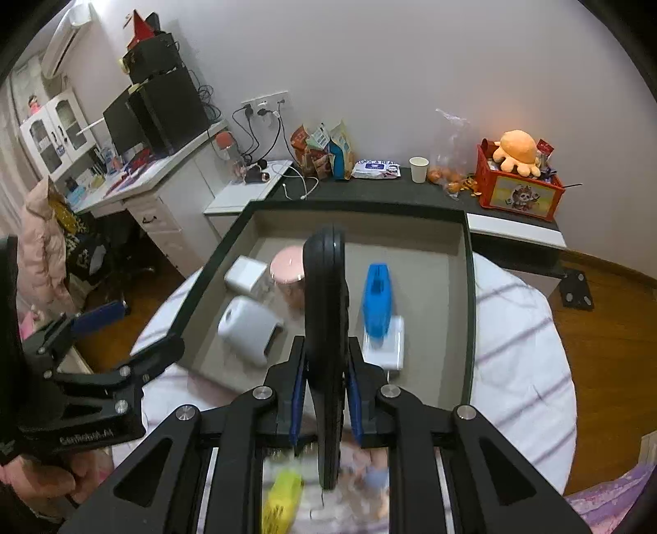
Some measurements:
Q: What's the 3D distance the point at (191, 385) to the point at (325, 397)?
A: 23 centimetres
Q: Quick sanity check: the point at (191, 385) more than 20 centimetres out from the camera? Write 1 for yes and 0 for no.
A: 1
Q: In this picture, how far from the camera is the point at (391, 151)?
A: 93 centimetres
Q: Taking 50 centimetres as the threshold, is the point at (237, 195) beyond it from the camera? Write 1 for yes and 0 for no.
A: 1
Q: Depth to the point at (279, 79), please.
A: 79 centimetres
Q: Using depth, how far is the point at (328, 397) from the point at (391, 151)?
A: 107 centimetres
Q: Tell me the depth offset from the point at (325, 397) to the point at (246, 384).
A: 15 centimetres
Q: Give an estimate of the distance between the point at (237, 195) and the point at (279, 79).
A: 55 centimetres
